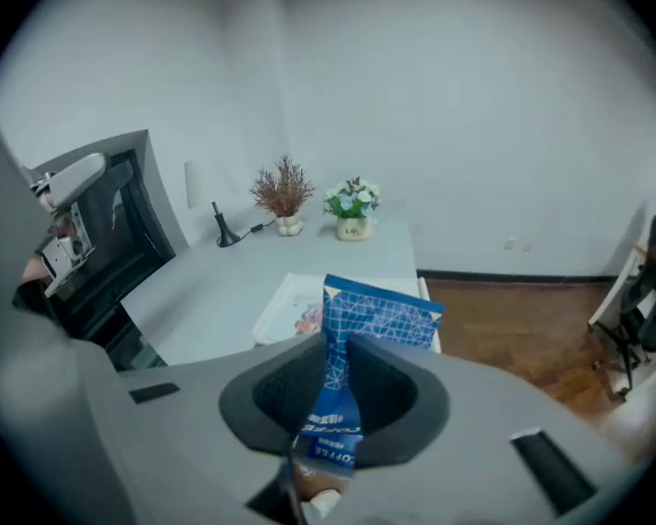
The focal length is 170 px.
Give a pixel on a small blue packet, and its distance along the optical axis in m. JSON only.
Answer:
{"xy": [367, 324], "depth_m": 0.108}

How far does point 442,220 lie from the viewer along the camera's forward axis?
0.968 m

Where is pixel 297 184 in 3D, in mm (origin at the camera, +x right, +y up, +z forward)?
(-112, 278, 572)

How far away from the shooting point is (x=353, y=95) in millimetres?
728

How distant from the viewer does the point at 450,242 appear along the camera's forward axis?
102.2cm

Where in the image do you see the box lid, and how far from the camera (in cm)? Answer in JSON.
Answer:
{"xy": [290, 304], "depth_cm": 27.0}

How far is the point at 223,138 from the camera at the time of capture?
0.803 meters

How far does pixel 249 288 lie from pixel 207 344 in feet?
0.570

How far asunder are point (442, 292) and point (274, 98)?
5.566ft

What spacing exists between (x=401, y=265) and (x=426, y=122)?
0.889 meters

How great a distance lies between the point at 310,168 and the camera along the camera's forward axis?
1089 mm

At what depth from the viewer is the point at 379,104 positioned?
716 millimetres

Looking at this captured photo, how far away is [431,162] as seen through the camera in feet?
2.637

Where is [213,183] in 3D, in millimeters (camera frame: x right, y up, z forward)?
(-414, 278, 517)

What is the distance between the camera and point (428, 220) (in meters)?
1.005

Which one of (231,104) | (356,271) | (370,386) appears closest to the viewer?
(370,386)

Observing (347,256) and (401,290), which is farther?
(347,256)

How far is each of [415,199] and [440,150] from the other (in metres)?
0.332

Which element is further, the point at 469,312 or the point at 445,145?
the point at 469,312
